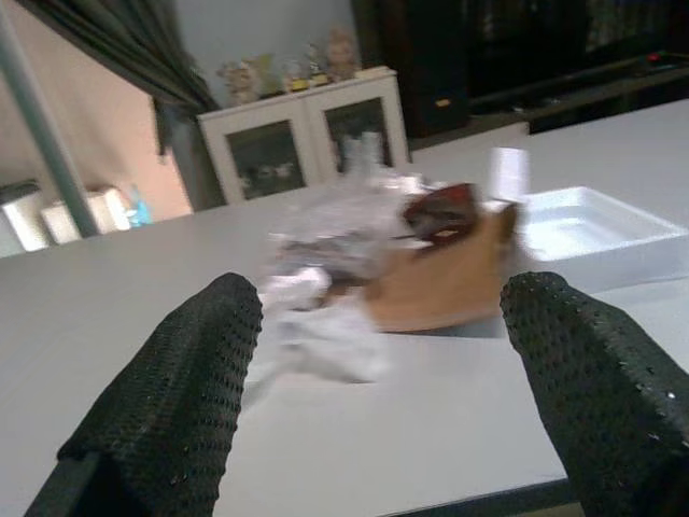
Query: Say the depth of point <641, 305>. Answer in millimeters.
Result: 266 mm
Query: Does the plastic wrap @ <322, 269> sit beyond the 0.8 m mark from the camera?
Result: nope
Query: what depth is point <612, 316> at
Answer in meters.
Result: 0.073 m
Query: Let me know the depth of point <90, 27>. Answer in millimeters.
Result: 1362 mm
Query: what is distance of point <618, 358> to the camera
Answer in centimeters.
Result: 6.5 cm
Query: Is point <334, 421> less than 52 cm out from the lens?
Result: yep
